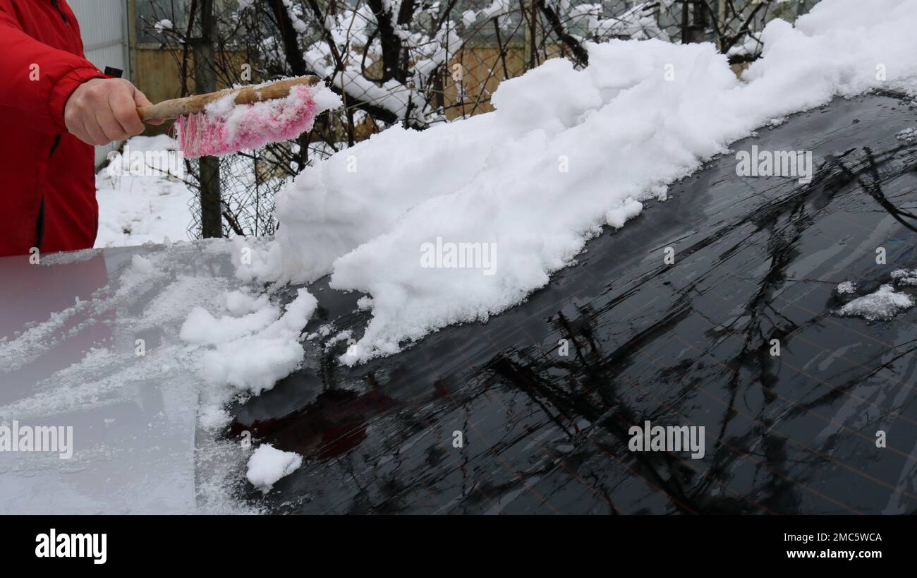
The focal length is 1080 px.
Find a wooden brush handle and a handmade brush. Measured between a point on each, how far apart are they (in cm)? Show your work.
Wooden brush handle: pixel (208, 98), depth ≈ 137.2 cm
Handmade brush: pixel (239, 116), depth ≈ 136.2 cm
Difference in the image plane ≈ 4.9 cm
Depth difference = 137.2 - 136.2 = 1.0 cm
Distance = √(difference in the image plane² + depth difference²) = √(4.9² + 1.0²) = 5.0 cm
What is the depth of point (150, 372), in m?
1.336
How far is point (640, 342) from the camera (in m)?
1.172
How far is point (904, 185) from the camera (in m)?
1.264
